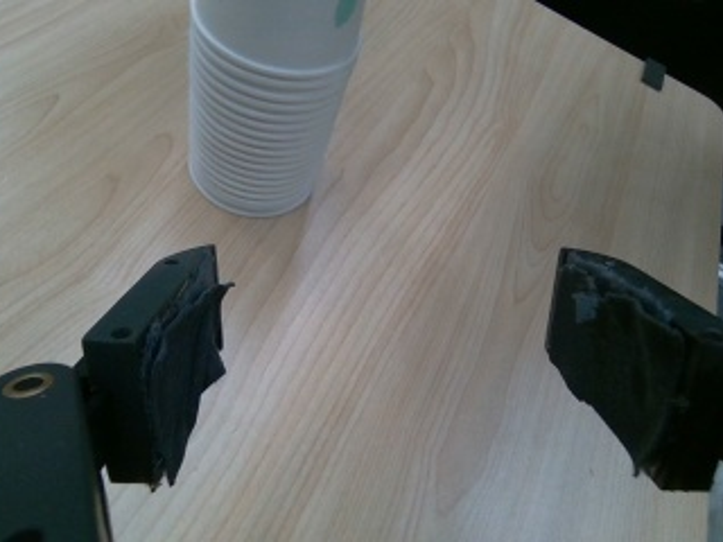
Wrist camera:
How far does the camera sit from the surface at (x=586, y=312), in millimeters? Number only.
78
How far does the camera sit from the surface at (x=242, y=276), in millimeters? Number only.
245
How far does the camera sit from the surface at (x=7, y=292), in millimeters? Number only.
207
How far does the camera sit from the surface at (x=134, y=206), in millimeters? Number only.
247
